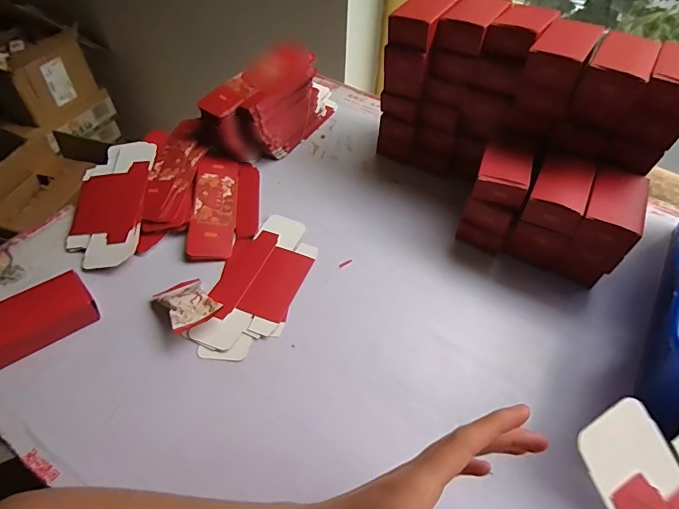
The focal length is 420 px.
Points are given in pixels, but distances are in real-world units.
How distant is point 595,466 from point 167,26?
6.126 feet

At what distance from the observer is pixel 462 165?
539mm

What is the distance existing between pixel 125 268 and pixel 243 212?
0.483 ft

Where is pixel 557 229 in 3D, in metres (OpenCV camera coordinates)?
(0.221, -0.026, 0.422)

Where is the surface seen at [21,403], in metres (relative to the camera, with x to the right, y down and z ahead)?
(-0.279, 0.130, 0.365)

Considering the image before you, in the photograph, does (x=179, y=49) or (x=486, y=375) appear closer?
(x=486, y=375)

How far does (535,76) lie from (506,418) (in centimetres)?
35.5

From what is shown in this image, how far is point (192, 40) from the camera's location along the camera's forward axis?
1.648 metres

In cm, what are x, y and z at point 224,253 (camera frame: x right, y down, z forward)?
(-13.3, -0.2, 48.0)

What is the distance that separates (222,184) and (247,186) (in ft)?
0.107

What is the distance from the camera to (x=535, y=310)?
44.3 centimetres

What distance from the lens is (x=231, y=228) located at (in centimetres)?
50.3

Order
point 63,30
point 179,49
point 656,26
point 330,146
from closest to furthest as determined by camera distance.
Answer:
point 330,146 → point 63,30 → point 179,49 → point 656,26

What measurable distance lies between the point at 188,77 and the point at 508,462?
1.810 metres

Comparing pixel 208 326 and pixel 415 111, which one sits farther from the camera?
pixel 415 111

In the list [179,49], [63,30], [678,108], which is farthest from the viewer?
[179,49]

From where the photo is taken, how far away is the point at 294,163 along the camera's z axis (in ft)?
1.930

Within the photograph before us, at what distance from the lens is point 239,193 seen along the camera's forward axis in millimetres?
540

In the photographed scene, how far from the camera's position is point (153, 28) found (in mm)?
1559

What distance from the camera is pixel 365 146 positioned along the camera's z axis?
2.034 ft

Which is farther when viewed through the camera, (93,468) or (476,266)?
(476,266)

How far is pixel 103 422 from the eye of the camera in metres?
0.357

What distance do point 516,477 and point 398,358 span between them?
0.136 meters
